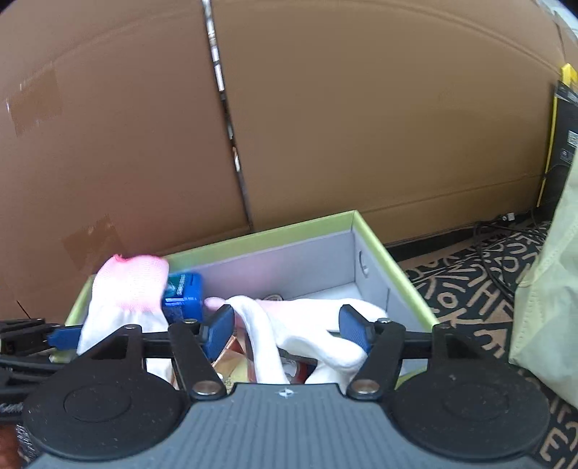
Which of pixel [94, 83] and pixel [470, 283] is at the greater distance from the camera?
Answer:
Pixel [470, 283].
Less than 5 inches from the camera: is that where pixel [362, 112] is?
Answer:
No.
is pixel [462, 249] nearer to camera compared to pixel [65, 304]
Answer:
No.
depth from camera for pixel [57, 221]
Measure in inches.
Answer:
8.1 inches.
